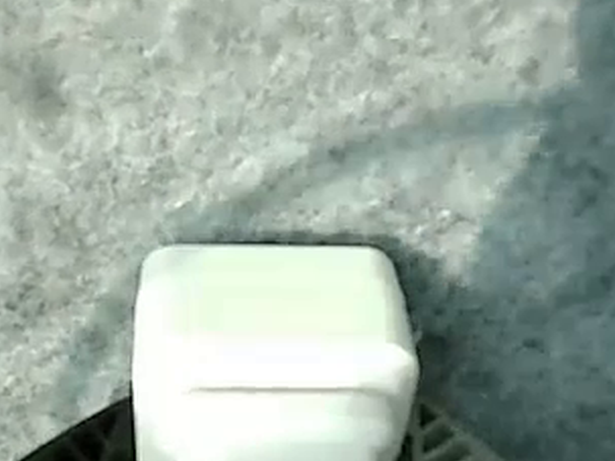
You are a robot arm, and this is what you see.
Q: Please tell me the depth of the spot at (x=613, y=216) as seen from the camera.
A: 11.5 centimetres
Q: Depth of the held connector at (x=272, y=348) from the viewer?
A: 9.8 centimetres
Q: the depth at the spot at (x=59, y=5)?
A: 9.6 centimetres
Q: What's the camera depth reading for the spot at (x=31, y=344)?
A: 11.6 centimetres
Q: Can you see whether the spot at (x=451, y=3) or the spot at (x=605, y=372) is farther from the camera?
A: the spot at (x=605, y=372)
